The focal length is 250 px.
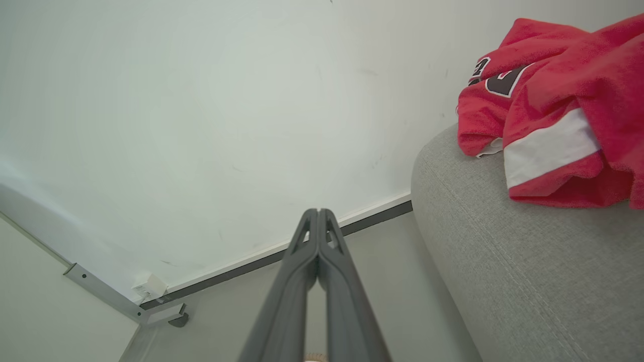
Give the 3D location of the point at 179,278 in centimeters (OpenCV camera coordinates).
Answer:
(-56.4, 30.9, 96.1)

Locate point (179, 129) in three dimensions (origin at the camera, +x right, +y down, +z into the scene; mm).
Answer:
(-373, -183, 637)

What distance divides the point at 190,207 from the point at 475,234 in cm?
77.4

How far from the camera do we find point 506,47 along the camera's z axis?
26.8 centimetres

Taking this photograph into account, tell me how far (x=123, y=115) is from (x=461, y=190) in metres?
0.78

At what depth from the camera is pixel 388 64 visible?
21.89 inches

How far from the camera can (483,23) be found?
50.9 centimetres

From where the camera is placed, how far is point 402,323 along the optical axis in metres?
0.54

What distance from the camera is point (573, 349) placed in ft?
0.52

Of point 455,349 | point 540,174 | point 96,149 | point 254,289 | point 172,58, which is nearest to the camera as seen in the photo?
point 540,174

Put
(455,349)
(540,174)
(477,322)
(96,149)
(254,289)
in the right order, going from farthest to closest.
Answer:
(254,289) → (96,149) → (455,349) → (477,322) → (540,174)

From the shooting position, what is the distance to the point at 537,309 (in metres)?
0.19

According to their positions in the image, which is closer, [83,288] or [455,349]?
[455,349]

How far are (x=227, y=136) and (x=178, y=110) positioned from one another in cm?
12.9

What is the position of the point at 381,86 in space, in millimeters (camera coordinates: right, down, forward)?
(140, -270, 583)

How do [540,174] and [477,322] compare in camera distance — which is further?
[477,322]

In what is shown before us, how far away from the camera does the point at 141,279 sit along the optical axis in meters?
0.94

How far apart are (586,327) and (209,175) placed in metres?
0.77

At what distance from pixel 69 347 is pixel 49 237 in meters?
0.43

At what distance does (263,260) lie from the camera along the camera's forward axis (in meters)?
0.90

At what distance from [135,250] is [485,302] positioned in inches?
41.59

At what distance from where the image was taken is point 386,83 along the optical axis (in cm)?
57.9

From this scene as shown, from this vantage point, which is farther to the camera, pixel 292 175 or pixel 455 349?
pixel 292 175
